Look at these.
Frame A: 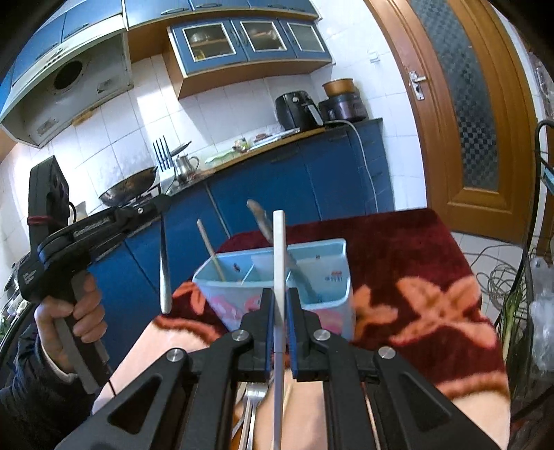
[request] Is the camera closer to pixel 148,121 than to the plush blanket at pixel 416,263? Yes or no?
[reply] No
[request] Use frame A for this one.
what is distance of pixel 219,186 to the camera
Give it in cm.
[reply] 78.0 cm
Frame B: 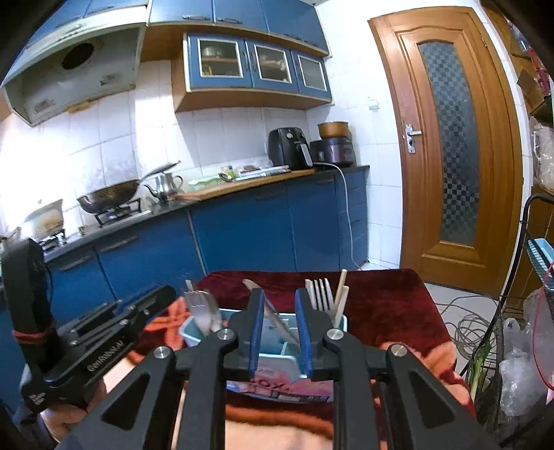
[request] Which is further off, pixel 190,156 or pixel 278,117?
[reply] Pixel 278,117
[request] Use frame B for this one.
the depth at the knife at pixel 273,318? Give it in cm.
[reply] 22.3 cm
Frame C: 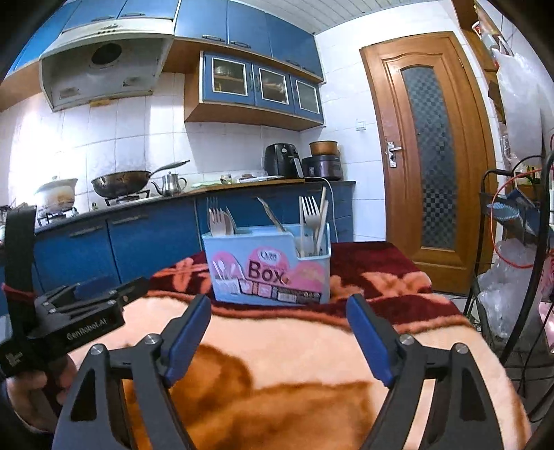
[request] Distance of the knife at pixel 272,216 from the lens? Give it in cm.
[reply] 32.5 cm
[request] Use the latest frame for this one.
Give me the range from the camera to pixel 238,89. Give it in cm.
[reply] 105.8 cm
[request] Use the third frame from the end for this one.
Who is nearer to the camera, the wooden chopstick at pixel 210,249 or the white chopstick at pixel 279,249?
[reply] The white chopstick
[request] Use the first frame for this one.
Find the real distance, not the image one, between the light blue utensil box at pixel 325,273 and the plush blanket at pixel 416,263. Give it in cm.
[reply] 16.0 cm
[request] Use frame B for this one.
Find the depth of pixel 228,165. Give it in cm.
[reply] 128.2 cm
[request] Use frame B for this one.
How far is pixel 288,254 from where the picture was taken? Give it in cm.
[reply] 106.8 cm
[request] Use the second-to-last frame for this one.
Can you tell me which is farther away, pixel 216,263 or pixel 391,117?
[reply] Pixel 391,117
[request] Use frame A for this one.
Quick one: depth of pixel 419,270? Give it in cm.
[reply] 26.3 cm
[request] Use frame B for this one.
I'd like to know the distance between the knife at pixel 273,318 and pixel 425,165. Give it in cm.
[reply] 126.7 cm
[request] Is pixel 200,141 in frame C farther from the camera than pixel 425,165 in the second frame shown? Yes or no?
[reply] Yes
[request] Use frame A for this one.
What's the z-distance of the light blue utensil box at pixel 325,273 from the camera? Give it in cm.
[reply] 24.7 cm
